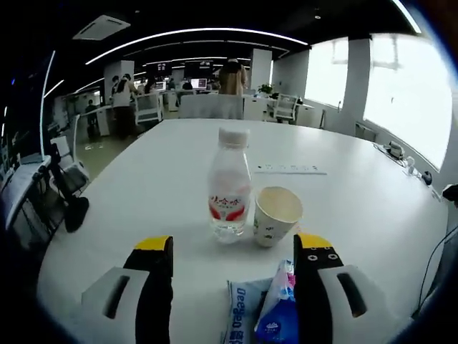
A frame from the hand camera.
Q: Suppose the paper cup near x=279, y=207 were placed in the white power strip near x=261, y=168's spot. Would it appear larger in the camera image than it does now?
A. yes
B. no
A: B.
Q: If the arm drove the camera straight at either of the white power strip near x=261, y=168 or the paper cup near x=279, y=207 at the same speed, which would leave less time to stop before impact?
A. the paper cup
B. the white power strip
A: A.
